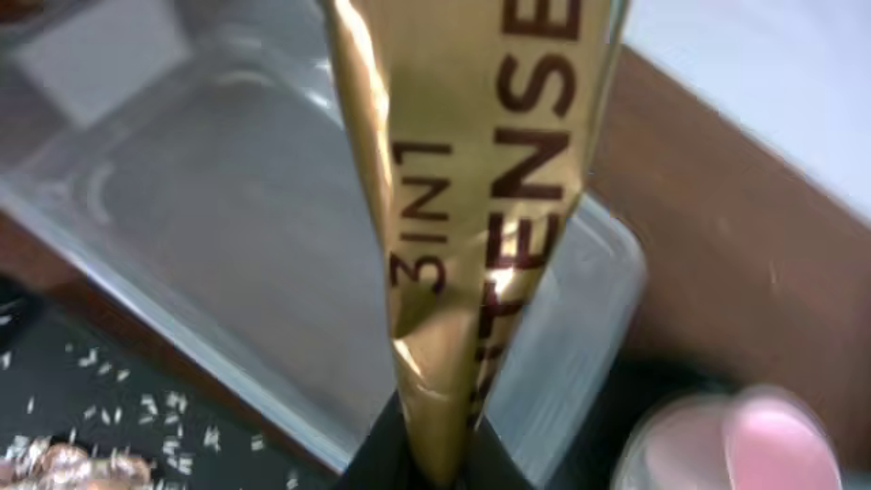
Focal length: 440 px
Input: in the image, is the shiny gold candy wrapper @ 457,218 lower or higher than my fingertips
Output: Higher.
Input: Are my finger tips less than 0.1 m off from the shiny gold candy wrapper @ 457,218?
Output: Yes.
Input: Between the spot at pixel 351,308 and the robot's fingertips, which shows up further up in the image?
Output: The spot at pixel 351,308.
